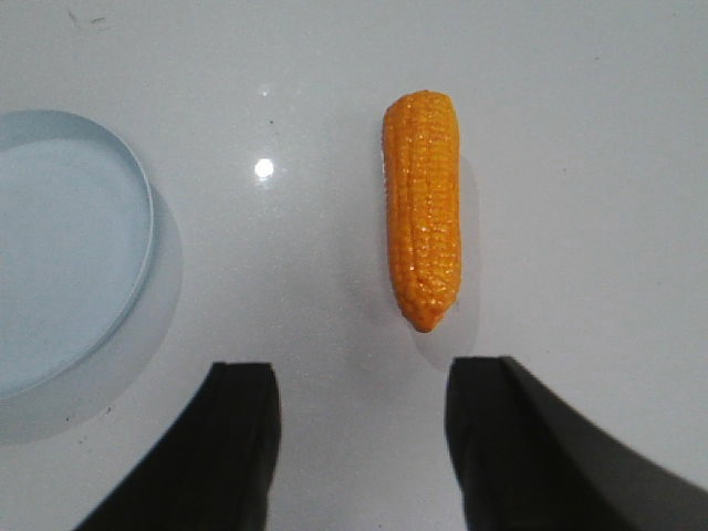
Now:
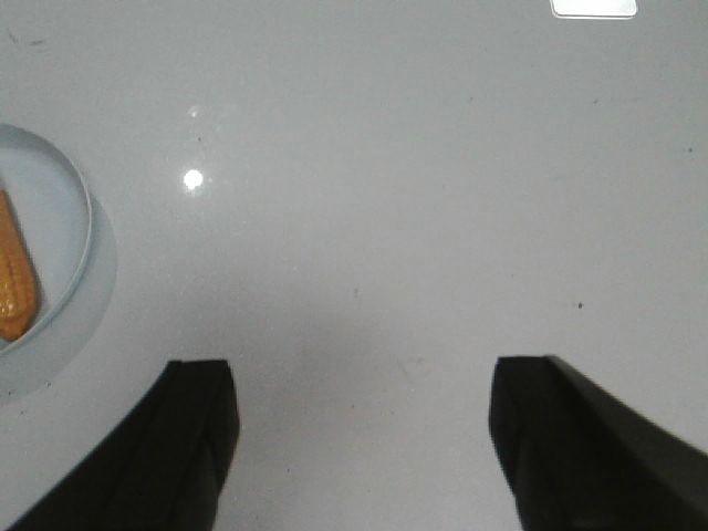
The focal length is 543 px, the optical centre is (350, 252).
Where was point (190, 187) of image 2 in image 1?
[262, 179]
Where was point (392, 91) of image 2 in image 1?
[500, 53]
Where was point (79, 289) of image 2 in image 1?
[141, 298]
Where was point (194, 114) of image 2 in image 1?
[265, 93]
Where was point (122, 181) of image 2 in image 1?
[187, 174]
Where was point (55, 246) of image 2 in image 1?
[117, 248]
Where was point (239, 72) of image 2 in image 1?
[316, 42]
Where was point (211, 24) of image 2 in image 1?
out of view
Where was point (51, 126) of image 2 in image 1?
[112, 114]
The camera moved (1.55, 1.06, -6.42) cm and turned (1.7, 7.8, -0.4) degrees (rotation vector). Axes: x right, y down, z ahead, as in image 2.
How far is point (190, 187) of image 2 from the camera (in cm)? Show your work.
Same point in image 1: (262, 179)
Lens distortion: small
With the camera's turn undone = (262, 179) rotated by (-1.7, -7.8, 0.4) degrees = (185, 192)
Parallax in x = 185 - 190 = -5 px, too small to triangulate
Depth by eye ≈ 39.3 cm
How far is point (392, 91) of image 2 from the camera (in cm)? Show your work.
Same point in image 1: (500, 53)
Lens distortion: small
With the camera's turn undone = (500, 53) rotated by (-1.7, -7.8, 0.4) degrees = (423, 77)
Parallax in x = 423 - 392 = 31 px
Pixels from centre = 423 - 350 = 73 px
Depth = (focal length × move right - pixels from centre × move ahead) / parallax = (543 × 1.55 - 73 × (-6.42)) / 31 = (841.65 - (-468.66)) / 31 = 1310.31 / 31 = 42.3 cm
